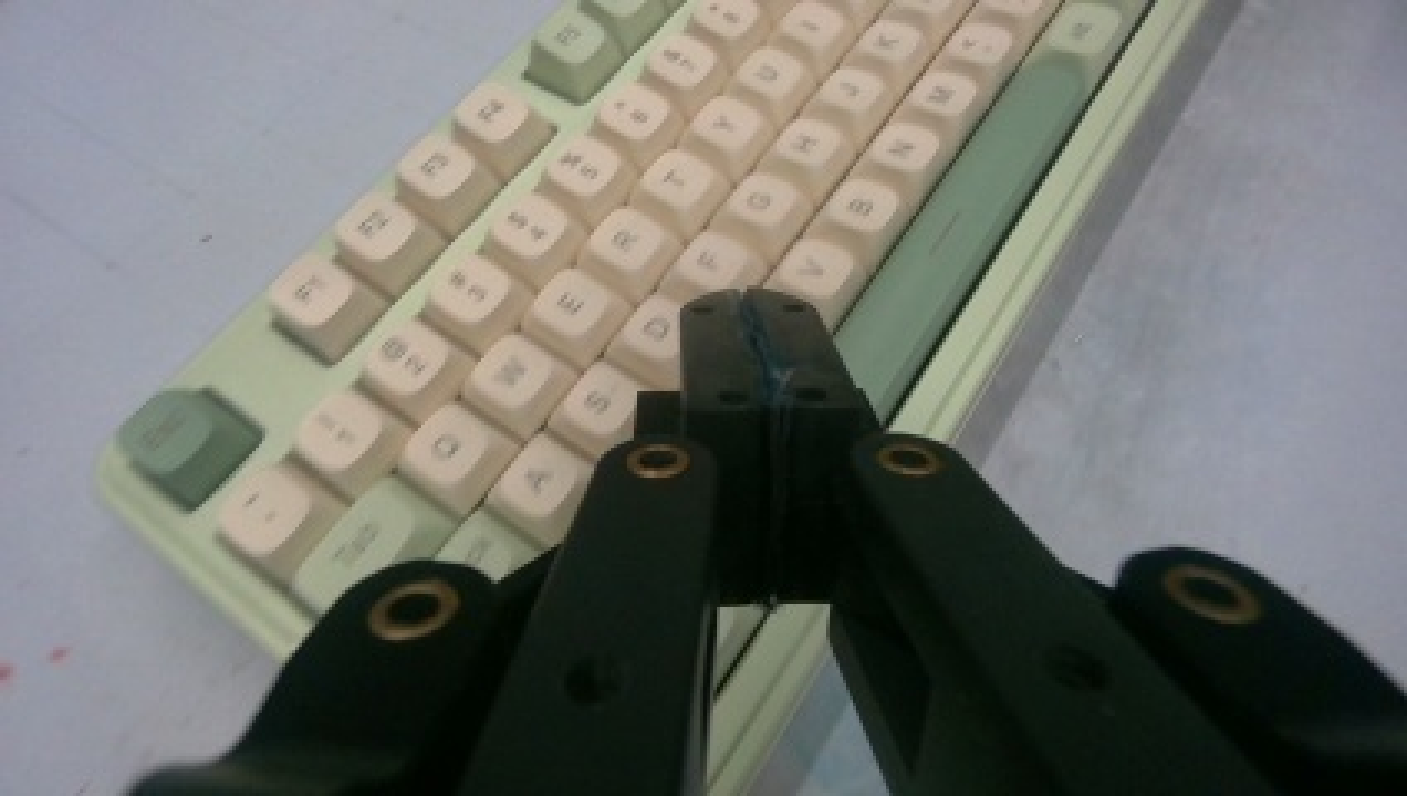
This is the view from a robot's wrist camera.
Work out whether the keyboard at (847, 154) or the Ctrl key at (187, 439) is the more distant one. The keyboard
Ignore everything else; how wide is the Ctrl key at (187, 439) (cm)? 2.0 centimeters
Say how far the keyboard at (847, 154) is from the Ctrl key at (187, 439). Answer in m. 0.148 meters
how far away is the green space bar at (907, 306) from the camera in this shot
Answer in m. 0.143 meters
